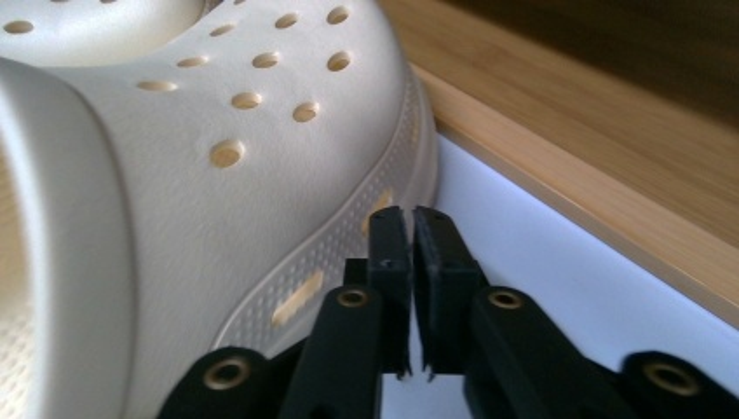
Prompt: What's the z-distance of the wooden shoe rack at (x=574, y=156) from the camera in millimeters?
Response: 154 millimetres.

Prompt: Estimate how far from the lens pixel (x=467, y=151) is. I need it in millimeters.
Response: 168 millimetres.

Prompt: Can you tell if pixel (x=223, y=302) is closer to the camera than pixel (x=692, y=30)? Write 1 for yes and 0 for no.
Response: 1

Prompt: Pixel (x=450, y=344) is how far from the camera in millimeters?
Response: 75 millimetres.

